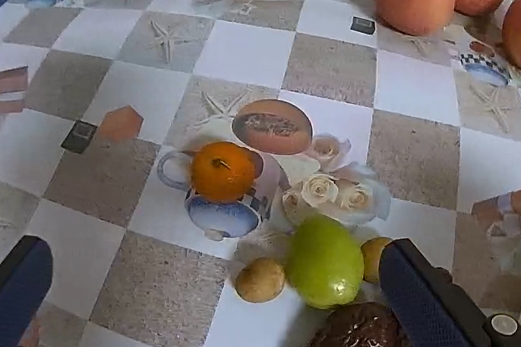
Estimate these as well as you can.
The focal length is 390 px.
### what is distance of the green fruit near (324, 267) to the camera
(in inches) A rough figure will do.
7

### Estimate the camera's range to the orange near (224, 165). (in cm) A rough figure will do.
22

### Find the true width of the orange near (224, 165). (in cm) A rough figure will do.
4

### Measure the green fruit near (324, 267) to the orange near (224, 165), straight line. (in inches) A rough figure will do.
3

